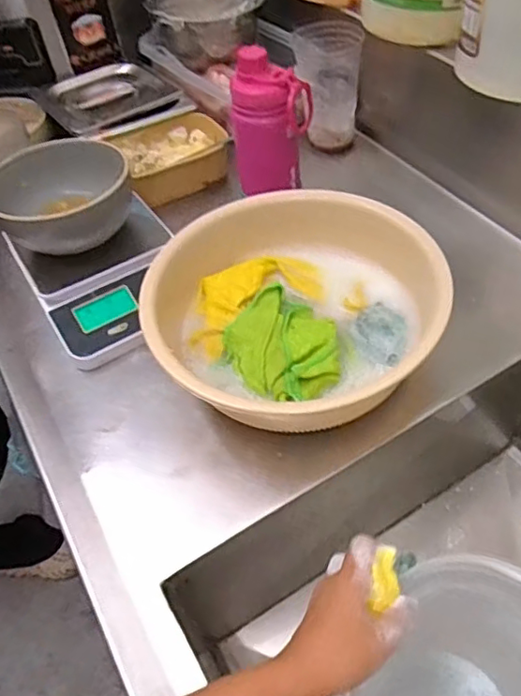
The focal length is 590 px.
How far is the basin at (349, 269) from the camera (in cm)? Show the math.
Opposite edges: (139, 309), (453, 309)
Actual size ≈ 28.7 cm
Size in pixels = 453 − 139 = 314 px
Distance from the camera = focal length × actual size / size in pixels = 590 × 28.7 / 314 = 53.9 cm
